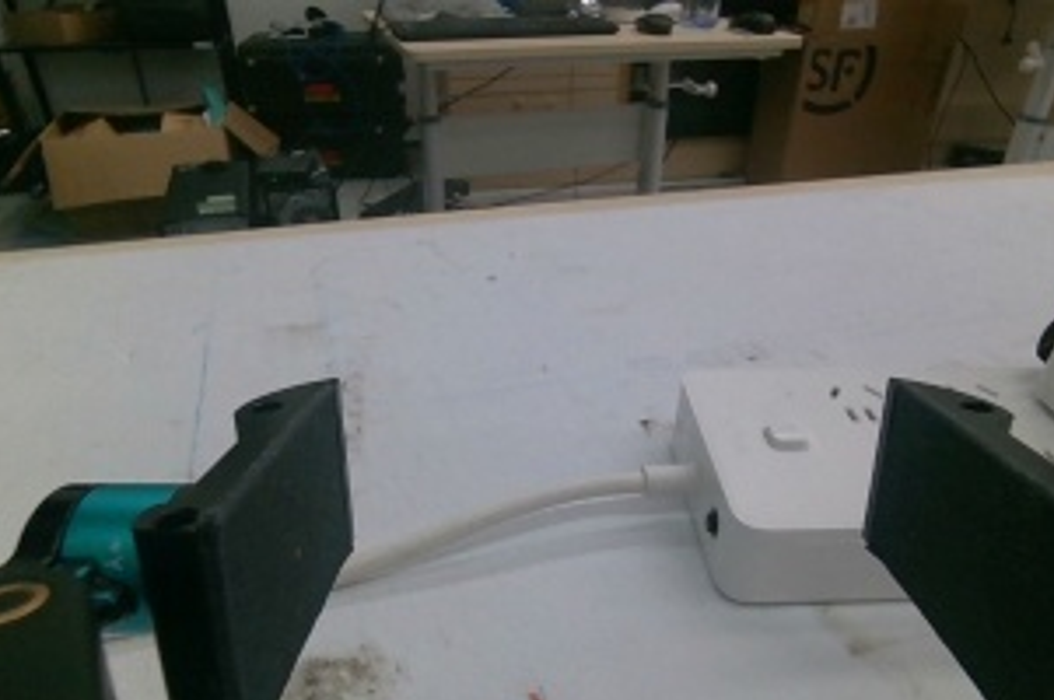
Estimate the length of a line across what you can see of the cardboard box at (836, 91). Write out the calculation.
True span: about 59.3 cm
Opposite edges: (761, 91), (940, 91)
Apparent span = 940 - 761 = 179 px
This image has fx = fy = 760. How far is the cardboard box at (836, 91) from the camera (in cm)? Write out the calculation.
Distance from the camera = focal length * true span / apparent span = 760 * 59.3 / 179 = 251.8 cm
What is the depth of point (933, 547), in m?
0.094
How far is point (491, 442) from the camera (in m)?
0.290
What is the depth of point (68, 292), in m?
0.398
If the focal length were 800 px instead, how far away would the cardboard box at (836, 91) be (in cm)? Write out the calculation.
Distance from the camera = focal length * true span / apparent span = 800 * 59.3 / 179 = 265.0 cm
